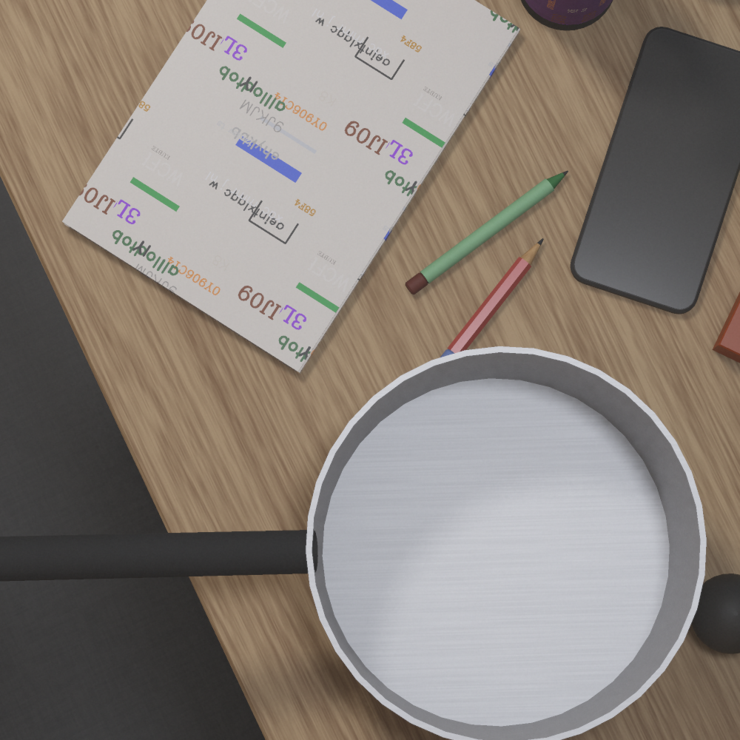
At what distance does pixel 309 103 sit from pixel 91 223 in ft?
0.447

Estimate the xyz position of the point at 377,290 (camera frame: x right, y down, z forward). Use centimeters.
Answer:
(0.4, -4.4, 143.0)

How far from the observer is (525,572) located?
4.631 ft

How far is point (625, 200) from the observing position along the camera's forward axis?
1426 millimetres

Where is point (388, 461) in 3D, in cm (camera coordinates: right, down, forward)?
(1.0, 5.0, 141.7)

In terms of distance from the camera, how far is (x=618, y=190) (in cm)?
142.7

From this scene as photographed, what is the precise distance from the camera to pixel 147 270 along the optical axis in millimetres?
1421

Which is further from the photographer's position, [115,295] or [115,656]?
[115,656]

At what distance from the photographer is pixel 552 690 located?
1406mm

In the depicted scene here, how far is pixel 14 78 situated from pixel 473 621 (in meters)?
0.391

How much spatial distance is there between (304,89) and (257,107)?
27 mm

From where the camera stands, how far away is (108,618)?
84.51 inches

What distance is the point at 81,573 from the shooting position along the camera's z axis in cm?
128.5

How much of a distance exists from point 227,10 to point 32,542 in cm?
33.3

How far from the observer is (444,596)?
1411mm

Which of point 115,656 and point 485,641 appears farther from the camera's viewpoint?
point 115,656
